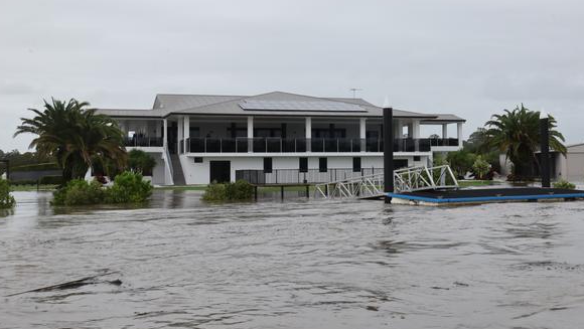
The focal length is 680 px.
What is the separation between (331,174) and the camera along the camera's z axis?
49010 mm

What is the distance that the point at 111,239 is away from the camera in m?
14.7

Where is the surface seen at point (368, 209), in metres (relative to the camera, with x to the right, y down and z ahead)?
(2.61, 1.55, 23.48)

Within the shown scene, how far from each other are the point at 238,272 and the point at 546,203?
18.3 meters

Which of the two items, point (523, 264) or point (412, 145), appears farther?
point (412, 145)

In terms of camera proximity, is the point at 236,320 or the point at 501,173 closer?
the point at 236,320

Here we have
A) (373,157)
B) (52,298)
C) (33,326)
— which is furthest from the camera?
(373,157)

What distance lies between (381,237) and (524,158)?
43.6 metres

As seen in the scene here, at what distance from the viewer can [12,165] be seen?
72326 millimetres

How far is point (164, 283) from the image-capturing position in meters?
9.21

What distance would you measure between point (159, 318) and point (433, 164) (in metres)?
50.3

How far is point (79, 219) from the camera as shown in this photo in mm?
20514

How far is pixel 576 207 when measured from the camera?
74.9 feet

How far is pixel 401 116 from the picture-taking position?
165ft

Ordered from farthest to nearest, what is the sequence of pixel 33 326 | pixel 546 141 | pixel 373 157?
1. pixel 373 157
2. pixel 546 141
3. pixel 33 326

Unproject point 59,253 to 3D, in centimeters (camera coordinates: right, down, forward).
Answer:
(-425, 162, 1249)

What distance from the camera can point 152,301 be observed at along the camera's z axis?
7.95 m

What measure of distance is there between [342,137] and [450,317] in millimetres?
46605

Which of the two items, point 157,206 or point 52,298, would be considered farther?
point 157,206

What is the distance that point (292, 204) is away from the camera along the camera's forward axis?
27.6m

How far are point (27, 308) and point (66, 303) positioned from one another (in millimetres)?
442

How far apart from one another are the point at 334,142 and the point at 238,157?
23.4 feet

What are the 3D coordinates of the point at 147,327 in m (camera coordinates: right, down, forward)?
(-1.41, 1.59, 6.65)
